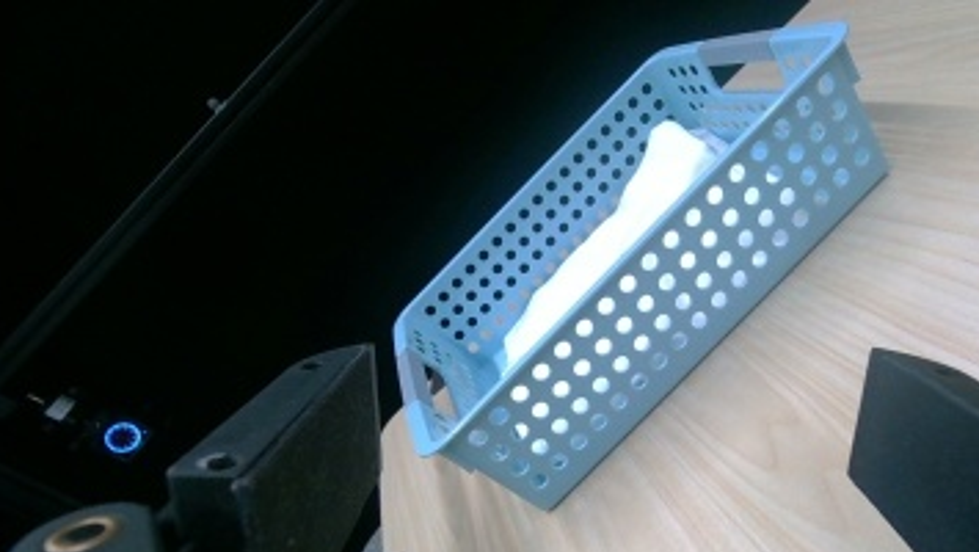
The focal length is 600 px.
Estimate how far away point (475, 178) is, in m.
1.058
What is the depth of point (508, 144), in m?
1.049
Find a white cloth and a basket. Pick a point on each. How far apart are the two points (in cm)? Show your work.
White cloth: at (679, 155), depth: about 44.3 cm
Basket: at (530, 420), depth: about 30.4 cm
Difference across the image: about 20.3 cm
Depth difference = 44.3 - 30.4 = 13.9 cm
Total distance = sqrt(difference across the image^2 + depth difference^2) = sqrt(20.3^2 + 13.9^2) = 24.6 cm
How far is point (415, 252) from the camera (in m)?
1.089
